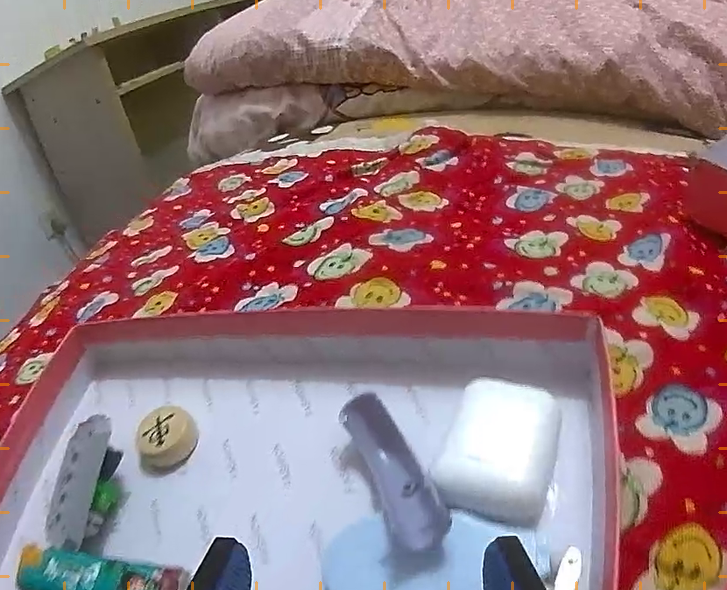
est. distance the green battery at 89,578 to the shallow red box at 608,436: 20.6 cm
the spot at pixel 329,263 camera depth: 33.7 cm
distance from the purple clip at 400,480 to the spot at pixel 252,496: 7.0 cm
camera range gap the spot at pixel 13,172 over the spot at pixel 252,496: 105.7 cm
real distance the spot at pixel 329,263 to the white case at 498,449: 18.8 cm
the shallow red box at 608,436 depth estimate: 16.9 cm
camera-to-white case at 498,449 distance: 17.8 cm
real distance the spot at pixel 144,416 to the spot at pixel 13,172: 139.7 cm
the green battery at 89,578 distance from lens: 17.2 cm
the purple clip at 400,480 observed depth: 17.7 cm
